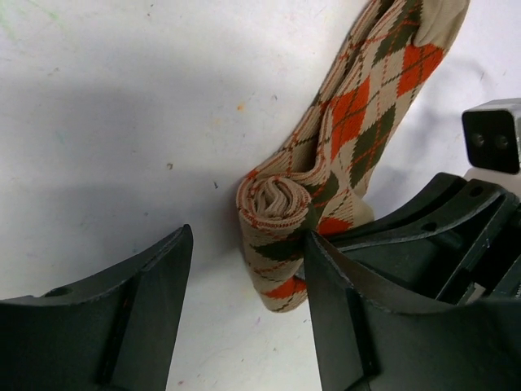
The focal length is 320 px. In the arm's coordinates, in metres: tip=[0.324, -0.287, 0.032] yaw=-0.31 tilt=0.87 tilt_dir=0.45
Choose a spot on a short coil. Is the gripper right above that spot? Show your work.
Short coil: pixel (277, 236)
Spot straight below the gripper: (246, 235)
Error right in the picture ≈ 0.009 m
Error up in the picture ≈ 0.000 m
Picture right, in the arm's axes = (cos(yaw), sin(yaw)) = (cos(-0.31), sin(-0.31)) = (0.952, -0.305)
Picture up, in the arm's axes = (-sin(yaw), cos(yaw)) = (0.305, 0.952)
Move = error right × picture right + error up × picture up = 0.009 × (0.952, -0.305) + 0.000 × (0.305, 0.952) = (0.009, -0.003) m
Goal = tip + move = (0.324, -0.287) + (0.009, -0.003) = (0.333, -0.290) m
Length of the move = √(0.009² + (-0.003)²) = 0.009 m
Lined up (within 0.02 m)? 0.009 < 0.02, so yes
